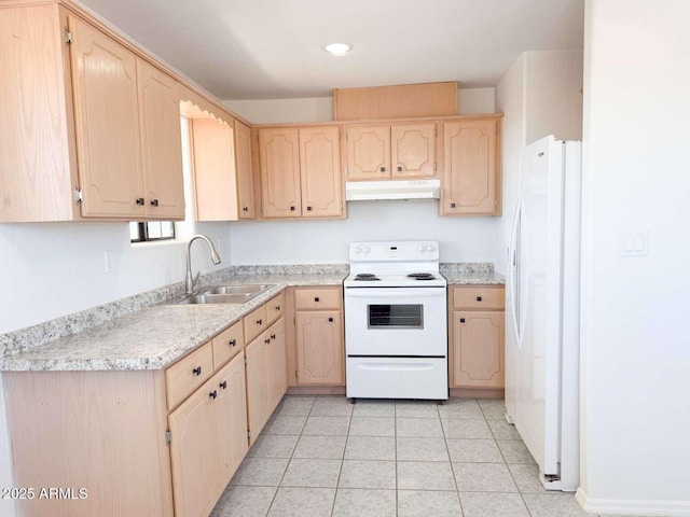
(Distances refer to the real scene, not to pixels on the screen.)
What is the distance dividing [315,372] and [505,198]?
1.98 m

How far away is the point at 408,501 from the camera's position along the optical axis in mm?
2076

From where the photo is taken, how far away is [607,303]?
1924mm

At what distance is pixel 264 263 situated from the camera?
12.8 feet

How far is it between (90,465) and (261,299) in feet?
4.09

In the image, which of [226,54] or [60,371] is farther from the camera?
[226,54]

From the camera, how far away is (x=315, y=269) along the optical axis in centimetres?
384

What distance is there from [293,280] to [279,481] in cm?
152

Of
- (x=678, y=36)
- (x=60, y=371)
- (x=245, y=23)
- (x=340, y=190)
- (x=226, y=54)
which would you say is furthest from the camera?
(x=340, y=190)

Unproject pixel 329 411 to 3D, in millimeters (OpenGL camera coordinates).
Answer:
(-113, -1108, -3096)

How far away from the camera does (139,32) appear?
2.37 meters

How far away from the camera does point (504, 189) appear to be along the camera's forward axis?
330 cm

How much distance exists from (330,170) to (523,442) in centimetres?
235

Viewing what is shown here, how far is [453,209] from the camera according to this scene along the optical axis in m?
3.37

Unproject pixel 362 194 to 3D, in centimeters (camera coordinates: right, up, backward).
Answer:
(14, 51, -340)

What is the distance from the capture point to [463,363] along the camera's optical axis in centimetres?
319

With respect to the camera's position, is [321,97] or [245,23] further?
[321,97]

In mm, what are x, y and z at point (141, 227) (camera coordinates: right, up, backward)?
(-1252, 189, -2645)

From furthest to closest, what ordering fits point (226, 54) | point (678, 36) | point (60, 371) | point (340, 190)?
point (340, 190) → point (226, 54) → point (678, 36) → point (60, 371)

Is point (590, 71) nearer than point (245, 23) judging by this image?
Yes

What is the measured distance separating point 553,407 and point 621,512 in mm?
508

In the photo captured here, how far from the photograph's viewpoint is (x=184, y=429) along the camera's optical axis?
163 centimetres

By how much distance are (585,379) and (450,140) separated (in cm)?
202
